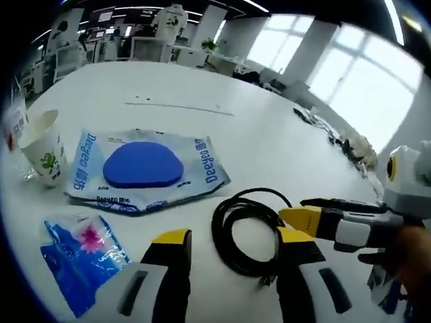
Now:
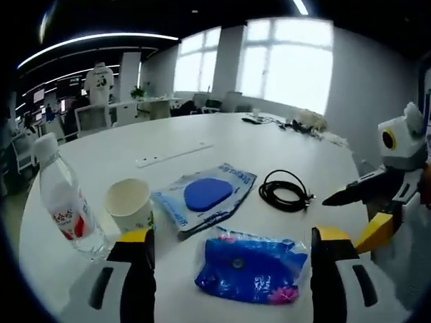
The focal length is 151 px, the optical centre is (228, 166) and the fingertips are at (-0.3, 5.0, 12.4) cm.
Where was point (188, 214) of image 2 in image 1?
[95, 179]
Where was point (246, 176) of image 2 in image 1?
[215, 171]
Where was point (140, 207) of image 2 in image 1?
[30, 143]
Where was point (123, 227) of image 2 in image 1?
[30, 159]
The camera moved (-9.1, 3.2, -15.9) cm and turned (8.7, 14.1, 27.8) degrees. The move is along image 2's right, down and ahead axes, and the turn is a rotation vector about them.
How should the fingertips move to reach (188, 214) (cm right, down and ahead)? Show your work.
In image 1: (95, 179)
Lens distortion: too large to triangulate
Depth ~ 24.0 cm
Right of the camera ~ -6.8 cm
Down from the camera ~ 8.0 cm
Offset = (right, down, depth) - fingertips = (-6.8, 8.0, 24.0) - (-0.3, 5.0, 12.4) = (-6.5, 3.0, 11.6) cm
Between the fingers? no
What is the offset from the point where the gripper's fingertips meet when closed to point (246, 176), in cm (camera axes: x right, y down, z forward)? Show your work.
In image 1: (215, 171)
Lens distortion: small
Without the rotation = (215, 171) rotated by (-8.7, -14.1, -27.8) degrees = (187, 210)
Disparity in x = 187 - 246 = -59 px
Pixels from centre = 187 - 228 = -41 px
Depth = (focal length * move right - pixels from centre * move ahead) / disparity = (151 * (-9.1) - (-41) * (-15.9)) / (-59) = (-1374.1 - 651.9) / (-59) = -2026 / (-59) = 34.3 cm
Right of the camera = (x - centre x) * depth / focal length = (246 - 228) * 34.3 / 151 = 4.1 cm
Down from the camera = (y - centre y) * depth / focal length = (176 - 166) * 34.3 / 151 = 2.3 cm
Offset = (right, down, depth) - fingertips = (4.1, 2.3, 34.3) - (-0.3, 5.0, 12.4) = (4.4, -2.7, 21.9) cm
Between the fingers? no
